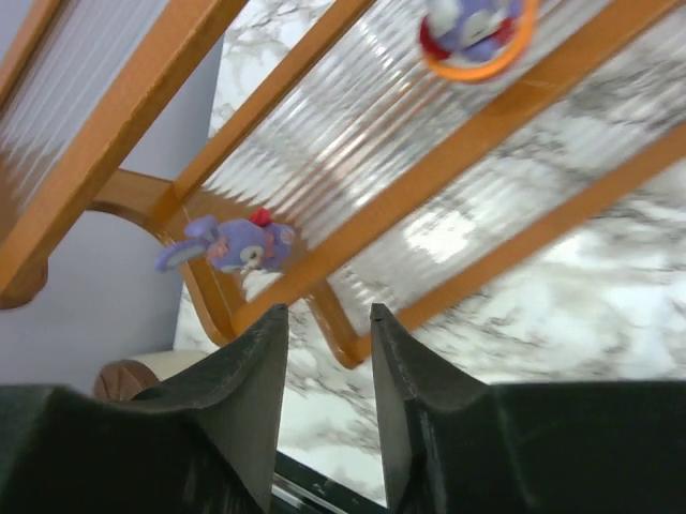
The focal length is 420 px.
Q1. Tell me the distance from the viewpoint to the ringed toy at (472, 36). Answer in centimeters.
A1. 16.6 centimeters

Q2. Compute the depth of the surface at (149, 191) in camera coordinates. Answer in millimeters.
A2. 314 millimeters

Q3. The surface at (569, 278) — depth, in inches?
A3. 13.1 inches

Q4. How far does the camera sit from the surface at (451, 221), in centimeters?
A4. 38.3 centimeters

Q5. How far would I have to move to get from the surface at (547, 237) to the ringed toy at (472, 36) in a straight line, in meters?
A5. 0.201 meters

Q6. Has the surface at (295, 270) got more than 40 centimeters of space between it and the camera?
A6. Nope

